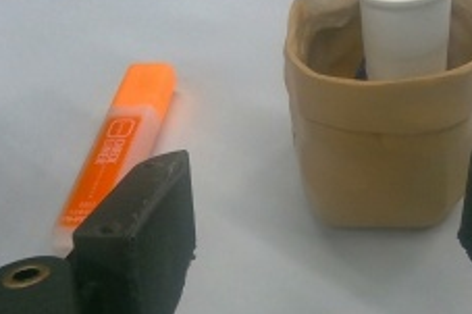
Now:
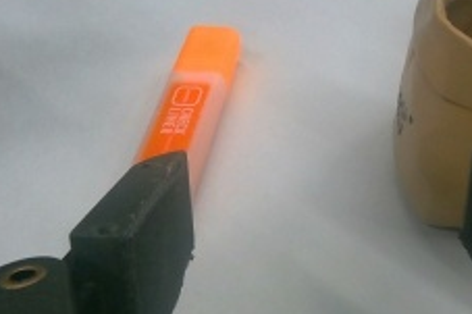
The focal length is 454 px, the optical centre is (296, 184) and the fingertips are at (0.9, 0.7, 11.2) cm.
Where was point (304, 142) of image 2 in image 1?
[227, 161]
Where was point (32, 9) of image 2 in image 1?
out of view
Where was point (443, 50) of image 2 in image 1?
[294, 79]
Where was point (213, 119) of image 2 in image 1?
[144, 147]
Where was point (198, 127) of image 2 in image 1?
[127, 156]
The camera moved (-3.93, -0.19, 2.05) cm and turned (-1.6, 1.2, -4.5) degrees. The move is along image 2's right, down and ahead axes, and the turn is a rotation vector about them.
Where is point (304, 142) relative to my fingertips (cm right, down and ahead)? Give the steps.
In image 1: (227, 161)
Lens distortion: small
Without the rotation = (227, 161) rotated by (1.6, -1.2, 4.5) degrees = (220, 142)
Shift in x = 220 − 304 = -84 px
Pixels from centre = 220 − 296 = -76 px
Depth = (focal length × move right − pixels from centre × move ahead) / shift = (454 × (-3.93) − (-76) × 2.05) / (-84) = (-1784.22 − (-155.8)) / (-84) = -1628.42 / (-84) = 19.4 cm
Right of the camera = (x − centre x) × depth / focal length = (304 − 296) × 19.4 / 454 = 0.3 cm
Down from the camera = (y − centre y) × depth / focal length = (142 − 184) × 19.4 / 454 = -1.8 cm
Offset = (right, down, depth) − fingertips = (0.3, -1.8, 19.4) − (0.9, 0.7, 11.2) = (-0.6, -2.5, 8.2) cm
Between the fingers? no
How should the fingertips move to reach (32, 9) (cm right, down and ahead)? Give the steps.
In image 1: out of view, so can't triangulate
Estimated depth ≈ 28.0 cm
Right of the camera ≈ -16.5 cm
Down from the camera ≈ -10.9 cm
Offset = (right, down, depth) − fingertips = (-16.5, -10.9, 28.0) − (0.9, 0.7, 11.2) = (-17.4, -11.6, 16.8) cm
Between the fingers? no
